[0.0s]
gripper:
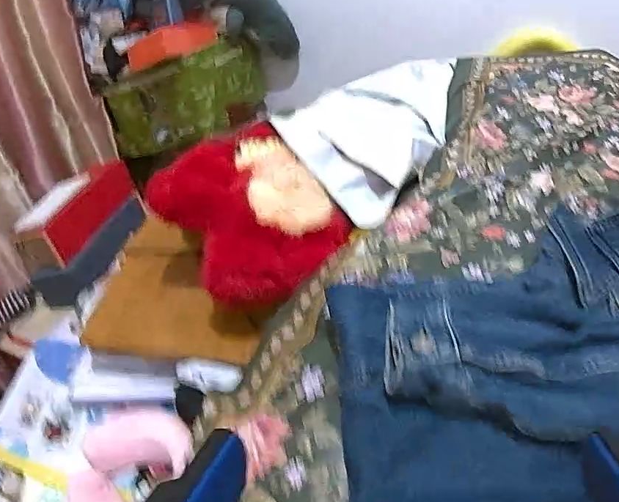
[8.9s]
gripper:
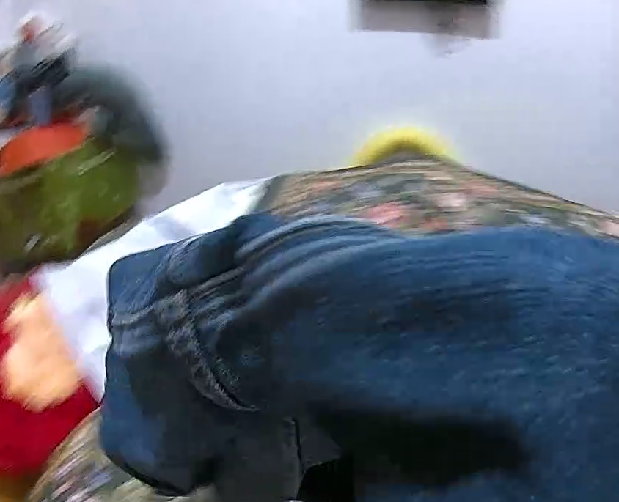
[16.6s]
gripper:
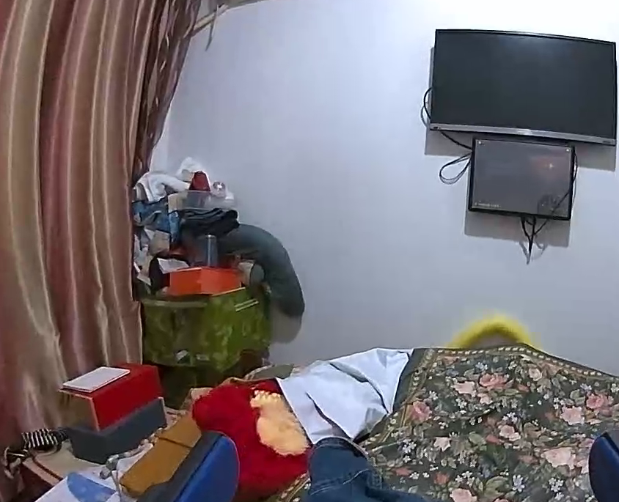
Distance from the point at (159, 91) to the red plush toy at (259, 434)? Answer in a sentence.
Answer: Taking depth into account, the red plush toy at (259, 434) and the point at (159, 91) are 1.909 metres apart.
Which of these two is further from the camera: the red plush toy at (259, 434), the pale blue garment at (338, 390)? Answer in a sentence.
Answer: As for the red plush toy at (259, 434) and the pale blue garment at (338, 390), the farther away is the pale blue garment.
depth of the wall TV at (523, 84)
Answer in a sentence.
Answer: Relative to the camera, the wall TV at (523, 84) sits at a depth of 1.535 metres.
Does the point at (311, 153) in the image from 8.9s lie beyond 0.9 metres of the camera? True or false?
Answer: True.
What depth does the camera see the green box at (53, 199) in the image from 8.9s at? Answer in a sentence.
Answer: Along the camera's viewing axis, the green box at (53, 199) in the image from 8.9s is 1.253 metres out.
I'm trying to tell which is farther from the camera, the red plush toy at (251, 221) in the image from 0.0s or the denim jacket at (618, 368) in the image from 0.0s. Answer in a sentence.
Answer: Looking at the red plush toy at (251, 221) in the image from 0.0s and the denim jacket at (618, 368) in the image from 0.0s, the one further back is the red plush toy.
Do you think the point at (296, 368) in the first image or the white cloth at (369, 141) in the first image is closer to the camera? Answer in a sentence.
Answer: Depth-wise, of the point at (296, 368) in the first image and the white cloth at (369, 141) in the first image, the nearer is the point at (296, 368) in the first image.
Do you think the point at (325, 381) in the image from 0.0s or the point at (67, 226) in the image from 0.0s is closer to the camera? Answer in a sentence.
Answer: Measured from the camera, the closer of the point at (325, 381) in the image from 0.0s and the point at (67, 226) in the image from 0.0s is the point at (325, 381) in the image from 0.0s.
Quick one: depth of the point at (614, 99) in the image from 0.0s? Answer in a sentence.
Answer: From where the picture was taken, the point at (614, 99) in the image from 0.0s is about 0.581 metres away.
